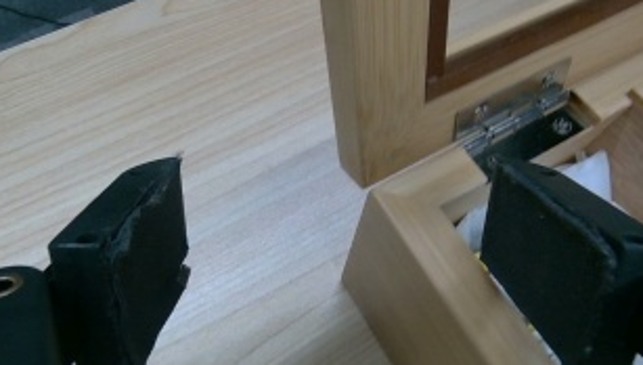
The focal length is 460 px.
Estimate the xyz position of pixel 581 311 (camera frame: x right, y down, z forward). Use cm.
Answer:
(3.8, 1.9, 6.7)

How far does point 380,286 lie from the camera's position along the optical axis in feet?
0.44

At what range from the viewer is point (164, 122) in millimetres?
206

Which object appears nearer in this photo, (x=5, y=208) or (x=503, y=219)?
(x=503, y=219)

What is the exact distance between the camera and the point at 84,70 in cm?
21.8

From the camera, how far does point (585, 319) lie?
0.07 meters

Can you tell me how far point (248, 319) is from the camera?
0.543 ft

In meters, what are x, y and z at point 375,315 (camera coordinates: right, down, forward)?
(0.018, 0.044, 0.151)

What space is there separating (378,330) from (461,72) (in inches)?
3.59

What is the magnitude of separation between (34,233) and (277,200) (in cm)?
9.9

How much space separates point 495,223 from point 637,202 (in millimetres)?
66

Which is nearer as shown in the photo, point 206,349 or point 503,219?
point 503,219

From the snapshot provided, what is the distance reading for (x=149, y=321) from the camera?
0.269 ft

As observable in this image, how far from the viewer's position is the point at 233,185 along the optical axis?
19.2 cm

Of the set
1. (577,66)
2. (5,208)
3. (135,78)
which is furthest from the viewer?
(135,78)

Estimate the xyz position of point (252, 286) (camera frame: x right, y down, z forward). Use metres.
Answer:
(-0.027, 0.040, 0.172)

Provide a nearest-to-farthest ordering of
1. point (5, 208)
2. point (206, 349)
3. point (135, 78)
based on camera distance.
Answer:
point (206, 349) < point (5, 208) < point (135, 78)

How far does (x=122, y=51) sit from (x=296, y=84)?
0.09 meters

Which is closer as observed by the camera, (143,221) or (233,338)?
(143,221)

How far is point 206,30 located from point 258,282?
0.14 m

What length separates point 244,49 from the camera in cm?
23.0

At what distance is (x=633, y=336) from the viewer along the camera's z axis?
64 mm

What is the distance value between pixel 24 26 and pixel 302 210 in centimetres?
123.1
